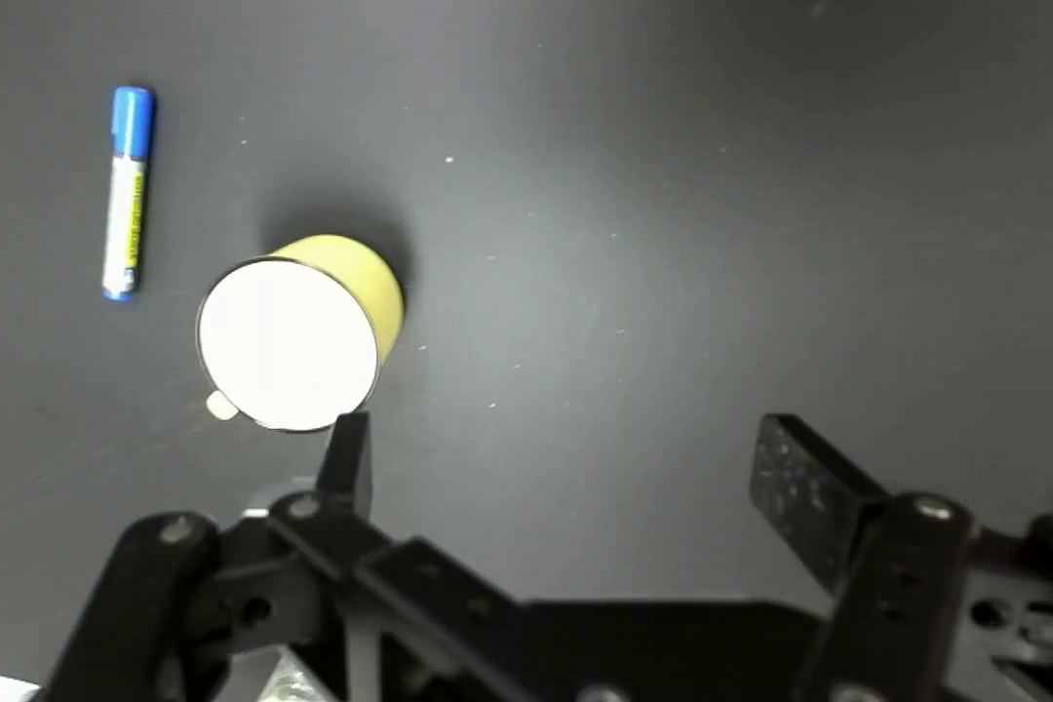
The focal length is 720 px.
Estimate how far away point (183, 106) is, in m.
0.417
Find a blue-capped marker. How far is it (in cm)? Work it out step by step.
Position in the image: (132, 98)
Endpoints: (117, 300), (134, 87)
Span in the image = √((134 - 117)² + (300 - 87)²) = 214 px
Physical span ≈ 13.0 cm
Distance from the camera = focal length × physical span / span in the image = 720 × 13.0 / 214 = 43.7 cm
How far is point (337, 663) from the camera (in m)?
0.106
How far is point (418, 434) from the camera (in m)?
0.469
